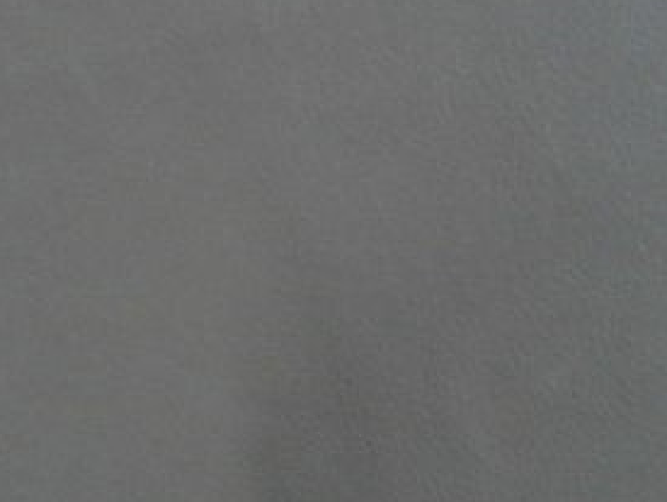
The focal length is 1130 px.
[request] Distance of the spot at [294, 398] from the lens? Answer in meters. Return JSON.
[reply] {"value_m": 0.160}
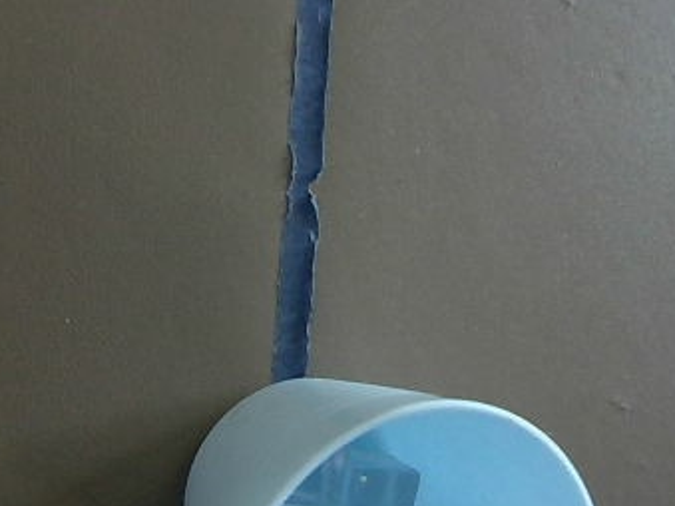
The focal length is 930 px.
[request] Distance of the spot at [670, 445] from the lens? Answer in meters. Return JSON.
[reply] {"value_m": 0.288}
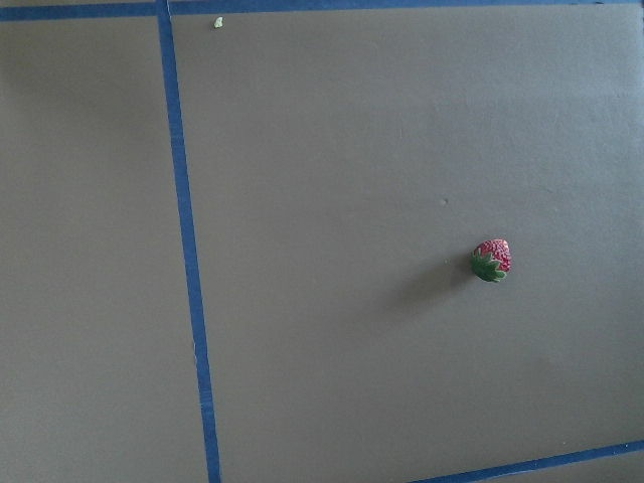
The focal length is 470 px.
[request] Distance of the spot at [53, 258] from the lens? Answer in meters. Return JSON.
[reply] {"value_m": 0.338}
